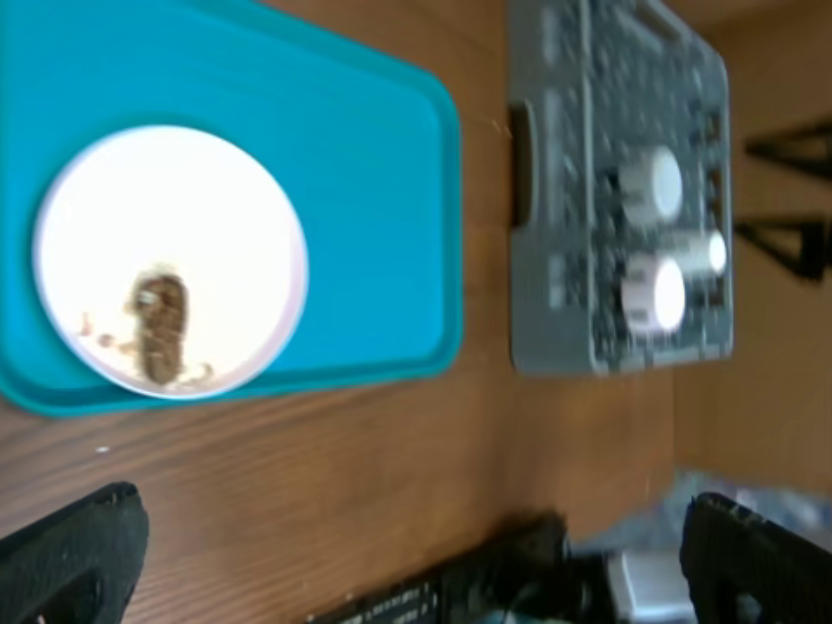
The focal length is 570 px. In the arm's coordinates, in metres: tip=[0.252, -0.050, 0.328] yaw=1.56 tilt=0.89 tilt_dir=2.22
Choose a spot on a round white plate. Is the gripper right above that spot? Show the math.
Round white plate: at (165, 205)
Where the gripper would land: (23, 382)
Offset right in the image ~ 0.078 m
Offset up in the image ~ 0.118 m
Image right, in the arm's axes = (cos(yaw), sin(yaw)) = (cos(1.56), sin(1.56)) = (0.011, 1.000)
Image up, in the arm's axes = (-sin(yaw), cos(yaw)) = (-1.000, 0.011)
Move = offset right * image right + offset up * image up = 0.078 * (0.011, 1.000) + 0.118 * (-1.000, 0.011) = (-0.117, 0.079) m
Goal = tip + move = (0.252, -0.050) + (-0.117, 0.079) = (0.135, 0.029) m
Length of the move = sqrt((-0.117)**2 + 0.079**2) = 0.141 m
Lined up (within 0.02 m)? 0.141 >= 0.02, so no
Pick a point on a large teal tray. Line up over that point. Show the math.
Large teal tray: at (92, 68)
Where the gripper would land: (23, 382)
Offset right in the image ~ 0.031 m
Offset up in the image ~ 0.201 m
Image right, in the arm's axes = (cos(yaw), sin(yaw)) = (cos(1.56), sin(1.56)) = (0.011, 1.000)
Image up, in the arm's axes = (-sin(yaw), cos(yaw)) = (-1.000, 0.011)
Move = offset right * image right + offset up * image up = 0.031 * (0.011, 1.000) + 0.201 * (-1.000, 0.011) = (-0.201, 0.033) m
Goal = tip + move = (0.252, -0.050) + (-0.201, 0.033) = (0.051, -0.017) m
Length of the move = sqrt((-0.201)**2 + 0.033**2) = 0.204 m
Lined up to begin with (within 0.02 m)? 0.204 >= 0.02, so no
